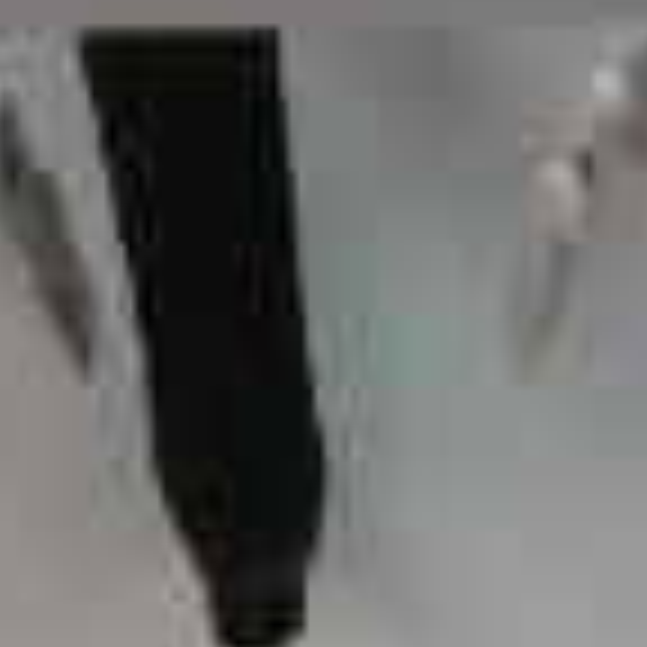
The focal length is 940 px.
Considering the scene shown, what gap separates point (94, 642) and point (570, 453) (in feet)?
0.518

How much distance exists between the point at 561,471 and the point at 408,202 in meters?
0.095

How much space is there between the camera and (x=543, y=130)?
0.871 ft

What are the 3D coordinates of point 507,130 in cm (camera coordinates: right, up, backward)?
(5.2, 5.4, -26.6)

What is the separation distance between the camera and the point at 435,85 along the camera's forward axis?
0.865ft

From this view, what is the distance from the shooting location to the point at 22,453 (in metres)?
0.288

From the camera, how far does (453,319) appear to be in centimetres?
28.6

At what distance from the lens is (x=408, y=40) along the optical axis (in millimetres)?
260

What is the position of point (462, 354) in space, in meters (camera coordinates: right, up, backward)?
(0.042, -0.010, -0.287)

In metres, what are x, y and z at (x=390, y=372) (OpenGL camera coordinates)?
(0.021, -0.015, -0.287)

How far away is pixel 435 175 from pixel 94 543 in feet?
0.496

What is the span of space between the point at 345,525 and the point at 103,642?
83 millimetres

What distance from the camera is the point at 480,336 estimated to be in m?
0.286

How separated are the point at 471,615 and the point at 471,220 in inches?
4.89

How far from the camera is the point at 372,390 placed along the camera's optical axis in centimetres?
28.6

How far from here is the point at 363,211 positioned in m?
0.275

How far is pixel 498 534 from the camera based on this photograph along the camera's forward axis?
0.958ft

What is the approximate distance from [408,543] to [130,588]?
8.6 cm
